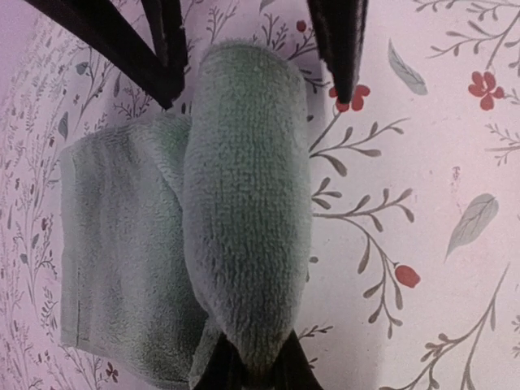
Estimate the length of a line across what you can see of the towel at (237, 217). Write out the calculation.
Real size ≈ 3.7 cm
Edges: (183, 220), (310, 213)
Size in pixels = sqrt((310 - 183)^2 + (220 - 213)^2) = 127 px
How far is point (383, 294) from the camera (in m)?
0.09
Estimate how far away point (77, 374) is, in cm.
15.6
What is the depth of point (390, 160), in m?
0.10
